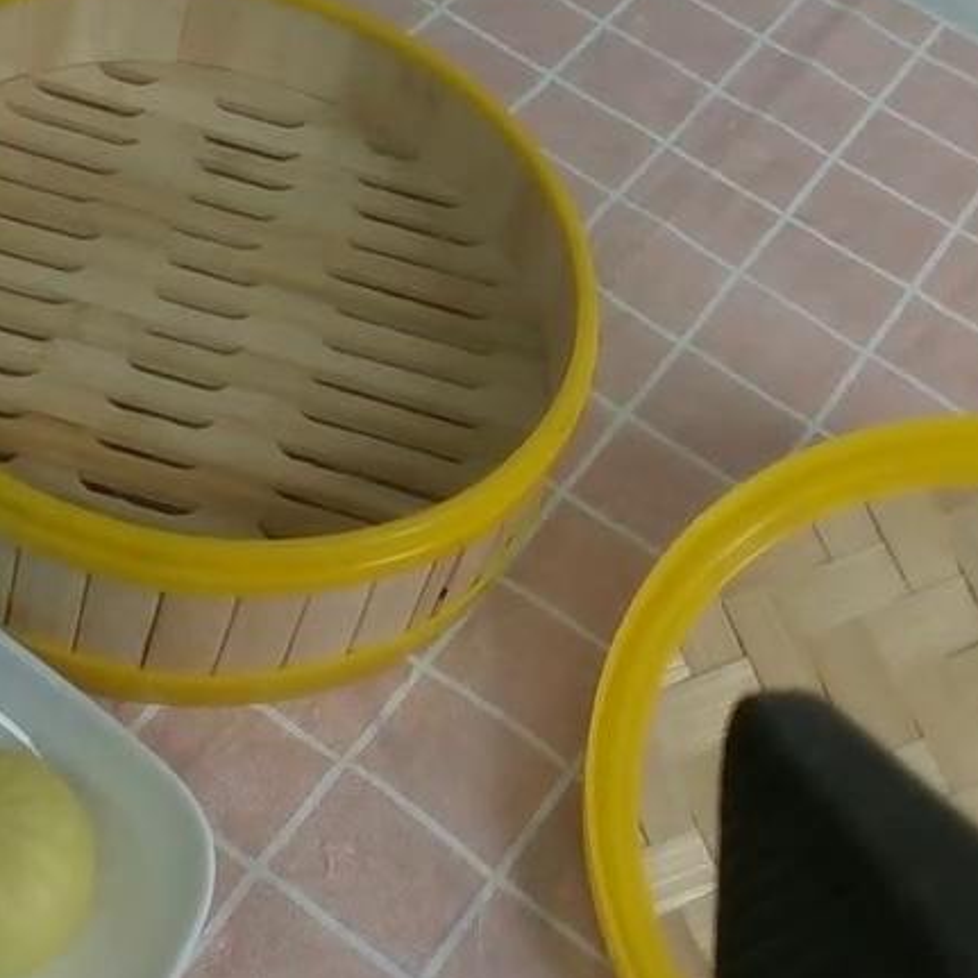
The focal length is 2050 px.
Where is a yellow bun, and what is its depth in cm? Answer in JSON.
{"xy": [26, 808], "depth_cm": 47.2}
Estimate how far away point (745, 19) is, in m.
0.768
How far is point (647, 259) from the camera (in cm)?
68.0
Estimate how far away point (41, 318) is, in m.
0.587
